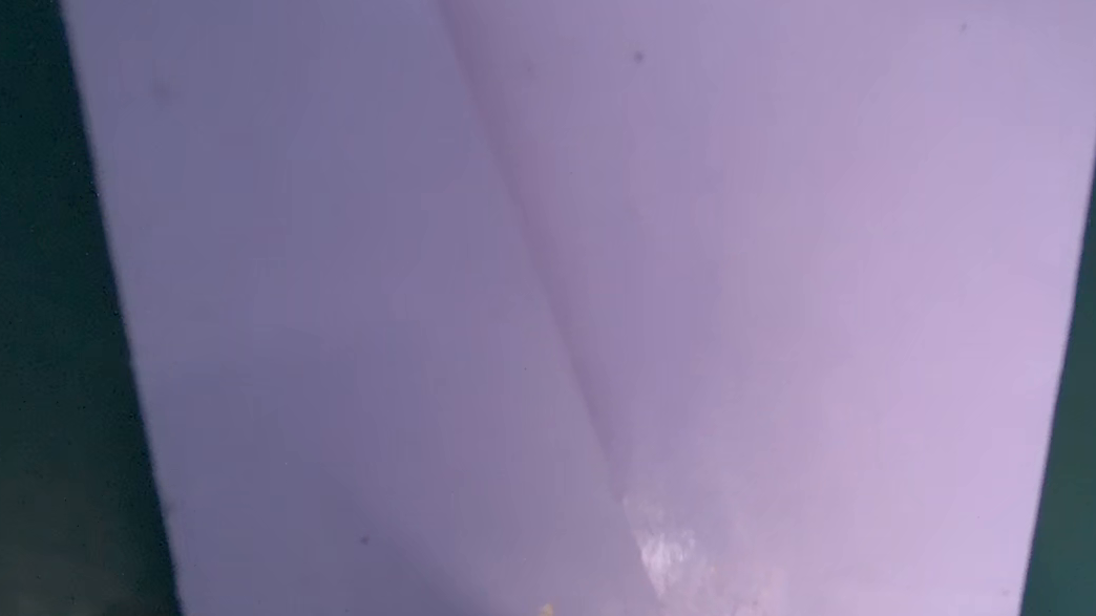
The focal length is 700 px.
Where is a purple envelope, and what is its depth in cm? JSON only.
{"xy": [762, 161], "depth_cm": 7.8}
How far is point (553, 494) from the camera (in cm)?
7.8
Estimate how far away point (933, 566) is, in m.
0.102
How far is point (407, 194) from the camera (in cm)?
6.6
